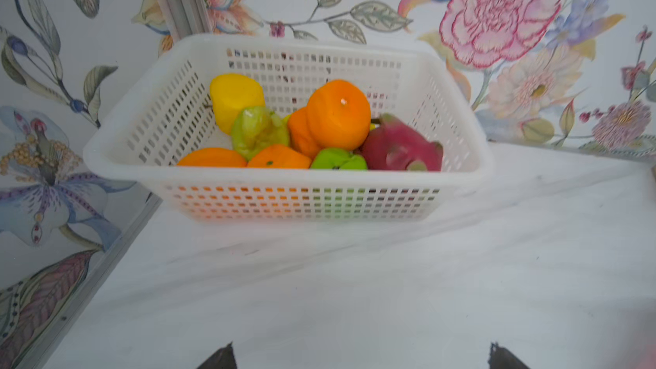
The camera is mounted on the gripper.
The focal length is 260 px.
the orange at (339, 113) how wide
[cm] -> About 7.3 centimetres
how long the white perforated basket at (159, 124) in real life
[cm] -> About 34.5 centimetres
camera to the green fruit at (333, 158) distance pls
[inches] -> About 11.0 inches
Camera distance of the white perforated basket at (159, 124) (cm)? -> About 27.0 centimetres
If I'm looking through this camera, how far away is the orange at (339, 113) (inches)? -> About 11.2 inches
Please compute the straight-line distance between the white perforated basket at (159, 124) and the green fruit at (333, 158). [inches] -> About 7.1 inches
